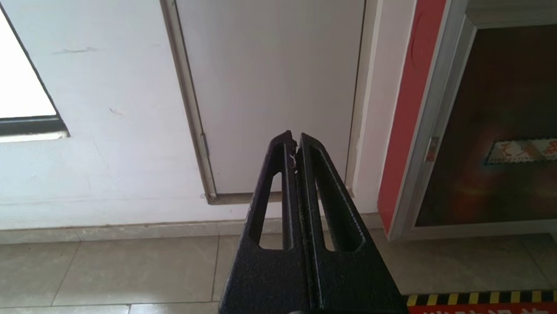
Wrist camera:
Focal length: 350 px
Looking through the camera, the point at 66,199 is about five feet away.
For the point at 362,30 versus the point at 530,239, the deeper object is the point at 530,239.
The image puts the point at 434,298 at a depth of four feet.
